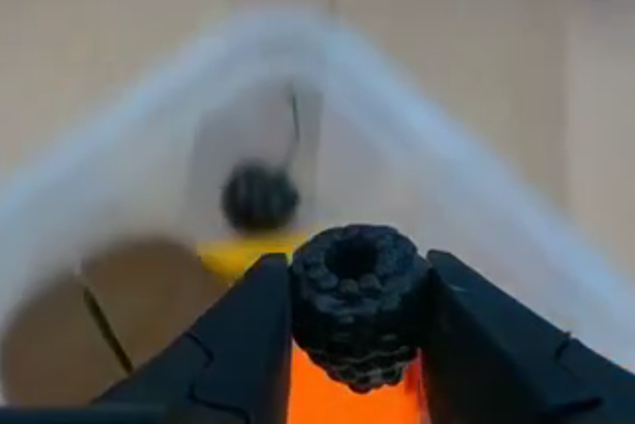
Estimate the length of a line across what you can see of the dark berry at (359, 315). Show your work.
Physical size ≈ 2.5 cm
Endpoints: (359, 225), (359, 393)
Size in the image = 393 − 225 = 168 px
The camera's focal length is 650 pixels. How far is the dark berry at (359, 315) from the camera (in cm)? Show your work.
Depth = focal length × physical size ÷ size in the image = 650 × 2.5 ÷ 168 = 9.7 cm
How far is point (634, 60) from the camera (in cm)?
24.6
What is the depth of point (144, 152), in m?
0.228
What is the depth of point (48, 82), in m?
0.239
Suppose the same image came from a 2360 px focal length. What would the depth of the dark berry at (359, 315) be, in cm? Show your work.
Depth = focal length × physical size ÷ size in the image = 2360 × 2.5 ÷ 168 = 35.1 cm
